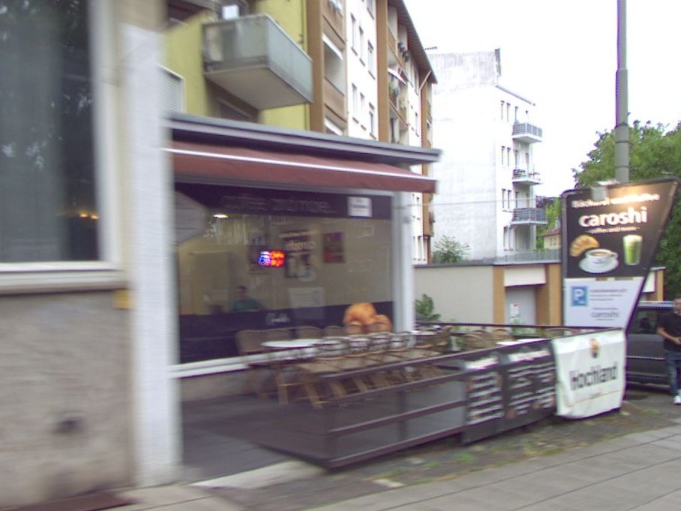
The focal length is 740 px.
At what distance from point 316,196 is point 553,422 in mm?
4392

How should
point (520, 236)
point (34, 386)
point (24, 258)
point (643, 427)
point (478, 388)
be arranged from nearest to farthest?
point (34, 386)
point (24, 258)
point (478, 388)
point (643, 427)
point (520, 236)

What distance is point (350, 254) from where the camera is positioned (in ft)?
43.6

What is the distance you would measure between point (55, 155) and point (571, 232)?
8.04 meters

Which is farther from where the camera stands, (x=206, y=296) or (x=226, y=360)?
(x=206, y=296)

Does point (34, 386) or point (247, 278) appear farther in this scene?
point (247, 278)

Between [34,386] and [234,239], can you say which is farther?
[234,239]

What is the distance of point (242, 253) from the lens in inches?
595

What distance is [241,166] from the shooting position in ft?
27.4

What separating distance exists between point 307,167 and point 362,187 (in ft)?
3.45

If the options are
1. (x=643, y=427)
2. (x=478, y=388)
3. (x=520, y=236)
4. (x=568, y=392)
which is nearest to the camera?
(x=478, y=388)

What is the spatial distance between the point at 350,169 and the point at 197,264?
6302mm

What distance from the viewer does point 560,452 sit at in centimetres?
818

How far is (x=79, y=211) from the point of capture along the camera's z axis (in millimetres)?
6000

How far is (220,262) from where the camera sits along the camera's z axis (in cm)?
1514

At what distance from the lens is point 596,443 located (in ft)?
29.1

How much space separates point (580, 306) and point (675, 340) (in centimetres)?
256

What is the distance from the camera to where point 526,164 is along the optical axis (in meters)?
69.6

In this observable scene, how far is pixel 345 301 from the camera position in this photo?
13.4 m

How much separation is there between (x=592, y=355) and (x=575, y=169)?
58.0m

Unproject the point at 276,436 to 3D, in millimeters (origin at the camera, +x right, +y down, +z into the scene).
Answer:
(-644, 1747, 7402)

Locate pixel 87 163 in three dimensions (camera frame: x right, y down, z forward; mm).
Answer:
(-2062, -734, 5919)

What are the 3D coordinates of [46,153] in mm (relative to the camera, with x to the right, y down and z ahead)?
(-2575, -877, 6304)
